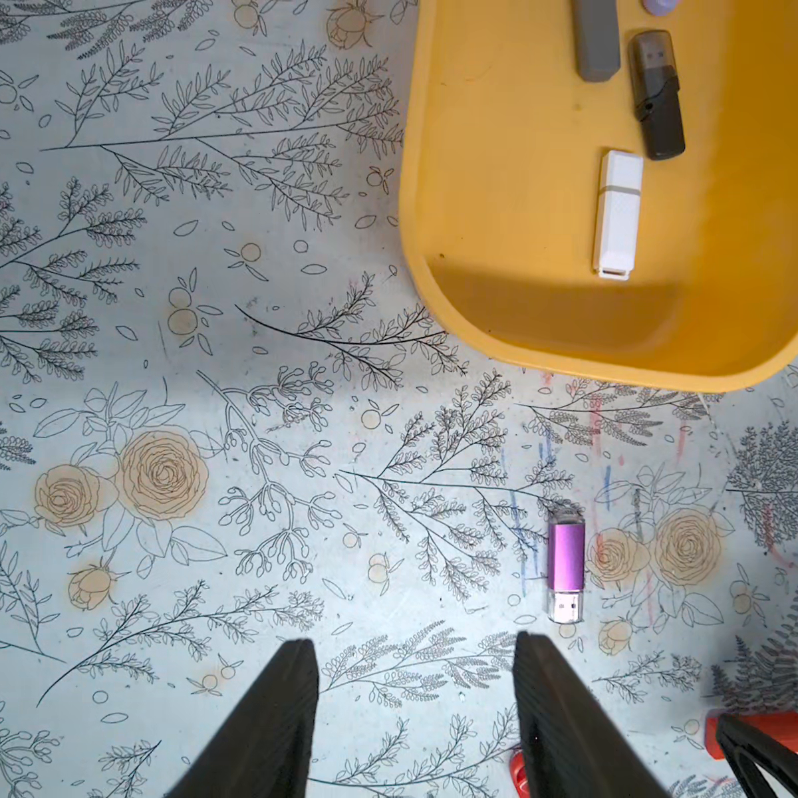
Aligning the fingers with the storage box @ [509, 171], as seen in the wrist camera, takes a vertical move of 8.2 cm up.
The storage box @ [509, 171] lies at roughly 21.0 cm from the camera.
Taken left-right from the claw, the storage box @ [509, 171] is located 4.8 cm right.
